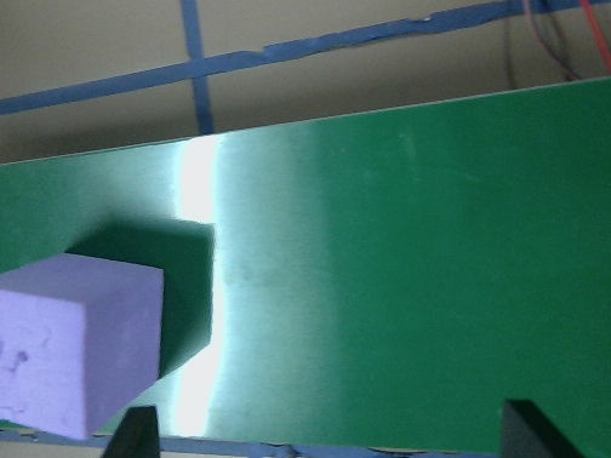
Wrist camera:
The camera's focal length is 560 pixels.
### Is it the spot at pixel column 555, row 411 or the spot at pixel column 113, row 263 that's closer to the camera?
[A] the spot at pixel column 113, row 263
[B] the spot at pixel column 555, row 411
B

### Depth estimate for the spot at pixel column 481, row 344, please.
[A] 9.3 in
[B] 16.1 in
A

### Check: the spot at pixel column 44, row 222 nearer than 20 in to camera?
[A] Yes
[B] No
A

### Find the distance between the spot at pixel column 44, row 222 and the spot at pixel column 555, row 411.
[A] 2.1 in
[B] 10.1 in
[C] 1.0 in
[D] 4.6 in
B

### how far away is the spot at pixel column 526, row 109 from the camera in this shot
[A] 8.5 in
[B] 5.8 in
A

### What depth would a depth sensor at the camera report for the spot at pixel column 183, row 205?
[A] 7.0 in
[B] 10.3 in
B

